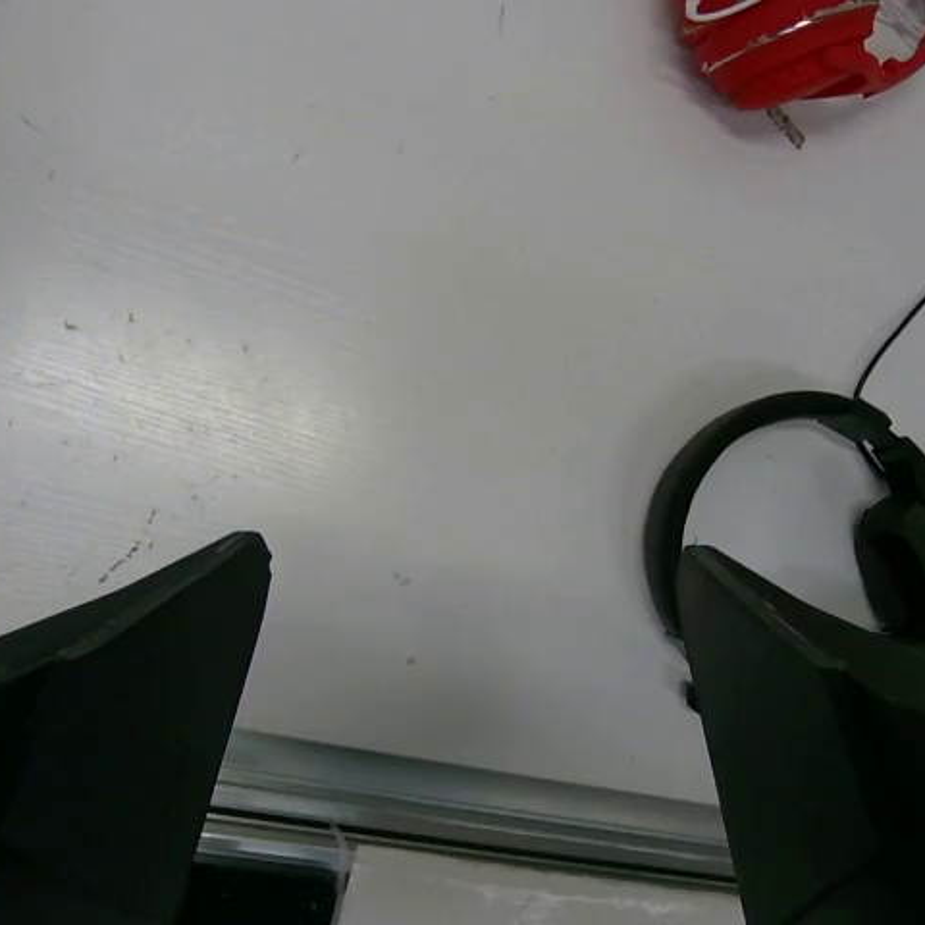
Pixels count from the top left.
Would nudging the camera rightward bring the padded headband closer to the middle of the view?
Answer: Yes.
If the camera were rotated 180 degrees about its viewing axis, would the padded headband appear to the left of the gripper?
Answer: Yes.
